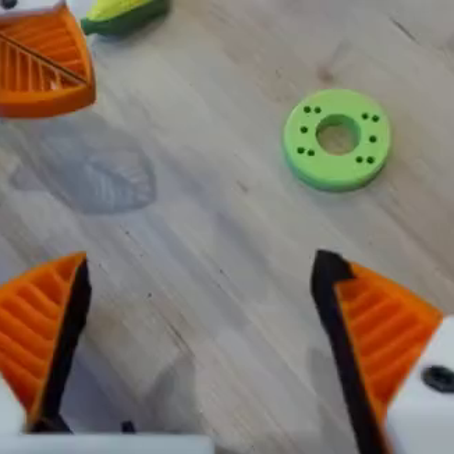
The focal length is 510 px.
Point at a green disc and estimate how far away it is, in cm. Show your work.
Pixel: (336, 106)
Edges: (283, 139), (390, 139)
Apparent size = 390 - 283 = 107 px
Physical size ≈ 8.8 cm
Distance = focal length · physical size / apparent size = 510 · 8.8 / 107 = 41.9 cm
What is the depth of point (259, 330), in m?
0.42
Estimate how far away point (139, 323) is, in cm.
42.6
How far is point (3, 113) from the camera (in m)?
0.30
